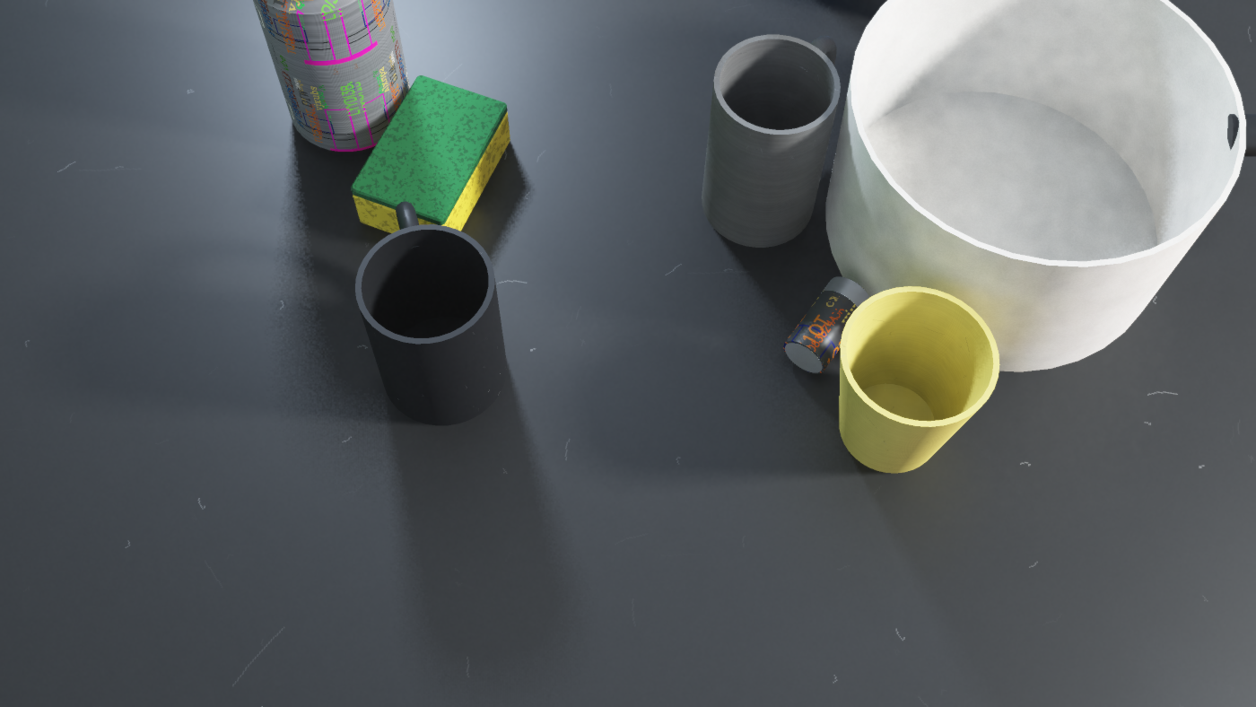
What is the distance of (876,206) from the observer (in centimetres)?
70.8

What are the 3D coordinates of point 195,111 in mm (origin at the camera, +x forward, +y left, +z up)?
(840, 262, 146)

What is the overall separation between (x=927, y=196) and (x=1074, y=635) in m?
0.266

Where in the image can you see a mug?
[762, 162]

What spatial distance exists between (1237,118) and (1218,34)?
0.203 m

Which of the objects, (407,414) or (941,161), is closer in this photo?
(407,414)

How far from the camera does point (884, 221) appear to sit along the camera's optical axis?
27.84 inches

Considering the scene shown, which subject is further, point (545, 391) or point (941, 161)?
point (941, 161)

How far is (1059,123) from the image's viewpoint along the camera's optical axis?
0.839 meters

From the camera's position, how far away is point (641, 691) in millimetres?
678

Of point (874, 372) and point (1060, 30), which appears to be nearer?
point (874, 372)

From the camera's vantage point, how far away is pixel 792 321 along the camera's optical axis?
777mm

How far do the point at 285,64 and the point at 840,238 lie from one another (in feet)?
1.051

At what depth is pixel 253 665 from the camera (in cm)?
68.2

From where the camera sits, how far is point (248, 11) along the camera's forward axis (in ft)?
2.879

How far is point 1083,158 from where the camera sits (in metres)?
0.827

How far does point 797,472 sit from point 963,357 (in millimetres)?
105

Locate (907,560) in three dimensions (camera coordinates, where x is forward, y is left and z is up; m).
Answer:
(0.712, -0.143, -0.106)
